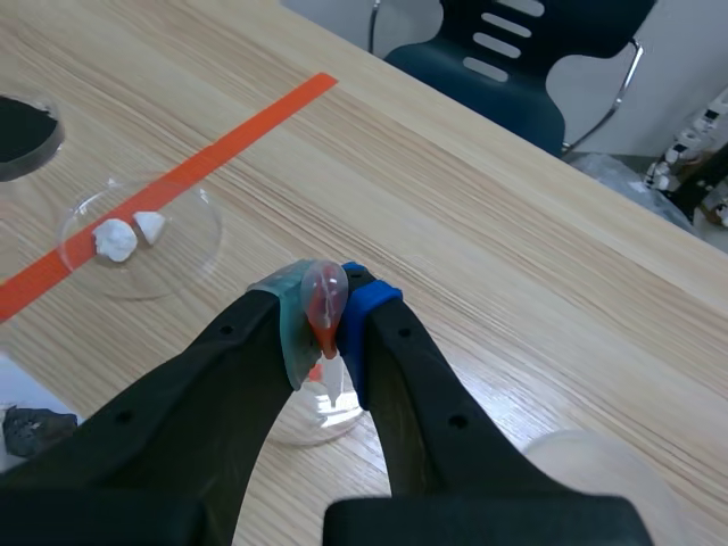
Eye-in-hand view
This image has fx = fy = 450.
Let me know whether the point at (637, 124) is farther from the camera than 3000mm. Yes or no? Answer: No.
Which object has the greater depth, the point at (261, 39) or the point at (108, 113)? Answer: The point at (261, 39).
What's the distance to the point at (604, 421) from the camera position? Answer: Roughly 279mm.
